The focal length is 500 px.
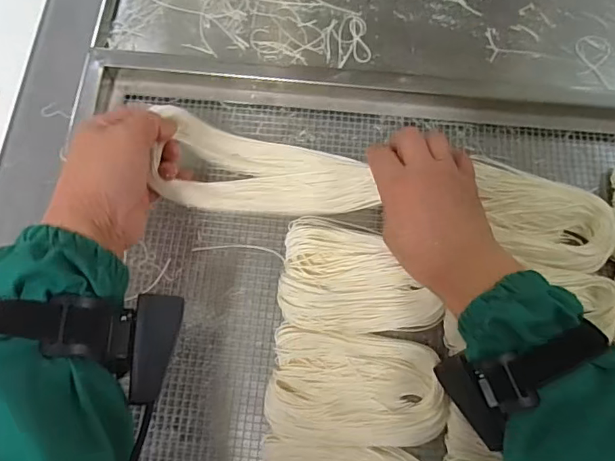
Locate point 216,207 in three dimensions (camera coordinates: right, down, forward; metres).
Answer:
(-0.079, -0.020, 0.432)

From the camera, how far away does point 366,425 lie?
393mm

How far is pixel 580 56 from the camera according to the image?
49.5 cm

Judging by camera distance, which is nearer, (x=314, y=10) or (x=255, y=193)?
(x=255, y=193)

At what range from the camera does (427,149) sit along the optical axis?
404 mm

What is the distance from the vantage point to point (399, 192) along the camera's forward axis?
38.7cm

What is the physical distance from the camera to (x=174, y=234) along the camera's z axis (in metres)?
0.449

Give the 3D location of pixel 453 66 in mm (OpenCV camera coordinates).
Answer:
(143, -161, 489)

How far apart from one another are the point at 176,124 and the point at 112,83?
0.140m

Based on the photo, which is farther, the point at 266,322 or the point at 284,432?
the point at 266,322

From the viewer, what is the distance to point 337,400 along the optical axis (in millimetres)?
399

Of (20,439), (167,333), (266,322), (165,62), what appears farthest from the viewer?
(165,62)

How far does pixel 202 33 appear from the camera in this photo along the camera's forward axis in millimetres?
509

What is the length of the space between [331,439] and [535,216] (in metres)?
0.252

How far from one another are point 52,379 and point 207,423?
169mm

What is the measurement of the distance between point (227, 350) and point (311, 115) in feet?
0.762

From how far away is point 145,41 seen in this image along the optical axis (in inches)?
19.98

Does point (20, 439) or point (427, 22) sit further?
point (427, 22)

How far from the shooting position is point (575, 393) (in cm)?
28.7

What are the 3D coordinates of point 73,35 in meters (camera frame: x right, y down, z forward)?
(-0.232, -0.193, 0.495)

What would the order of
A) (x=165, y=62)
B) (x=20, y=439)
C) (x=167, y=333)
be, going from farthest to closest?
1. (x=165, y=62)
2. (x=167, y=333)
3. (x=20, y=439)

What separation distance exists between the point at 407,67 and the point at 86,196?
0.325 meters

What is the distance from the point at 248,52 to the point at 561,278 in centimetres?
36.0
